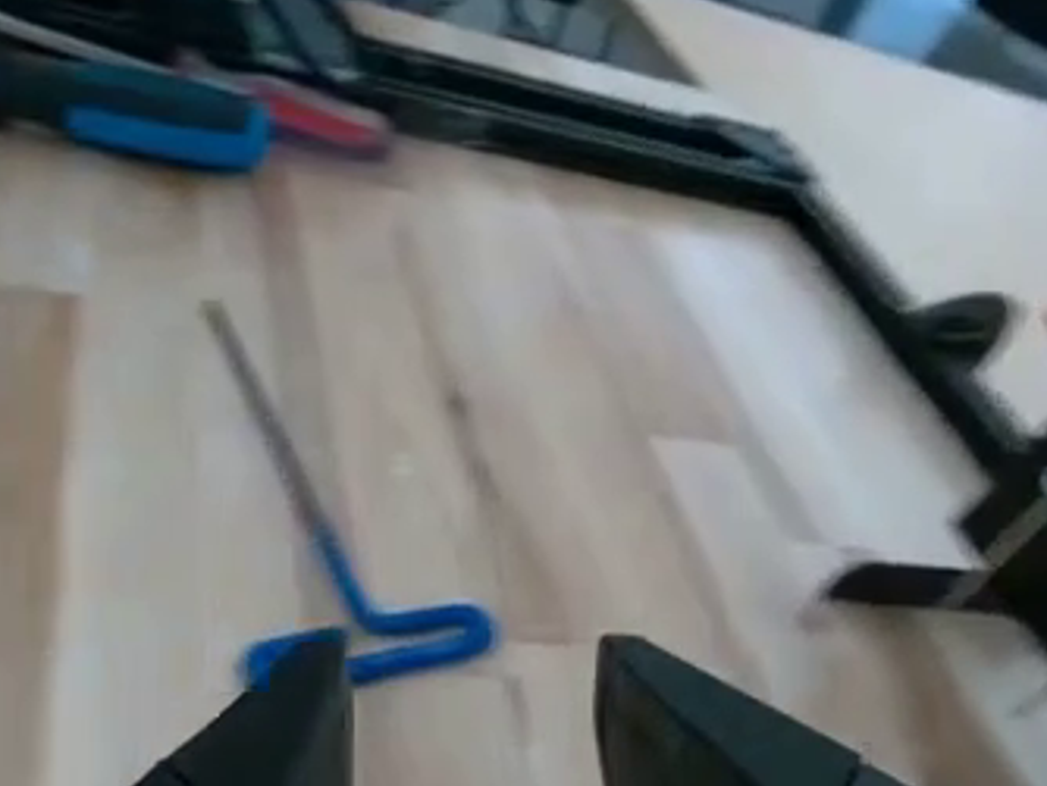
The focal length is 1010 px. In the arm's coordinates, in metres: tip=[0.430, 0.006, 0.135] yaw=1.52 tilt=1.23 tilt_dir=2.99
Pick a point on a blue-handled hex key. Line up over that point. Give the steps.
Blue-handled hex key: pixel (371, 646)
Going straight down, the gripper lands: below the image
Gap right in the image ≈ 0.023 m
Gap up in the image ≈ 0.126 m
Image right, in the arm's axes = (cos(yaw), sin(yaw)) = (cos(1.52), sin(1.52)) = (0.051, 0.999)
Image up, in the arm's axes = (-sin(yaw), cos(yaw)) = (-0.999, 0.051)
Move = gap right × image right + gap up × image up = 0.023 × (0.051, 0.999) + 0.126 × (-0.999, 0.051) = (-0.125, 0.029) m
Target = tip + move = (0.430, 0.006) + (-0.125, 0.029) = (0.305, 0.035) m
Distance to move = √((-0.125)² + 0.029²) = 0.128 m
Lined up before moving (within 0.02 m)? 0.128 ≥ 0.02, so no
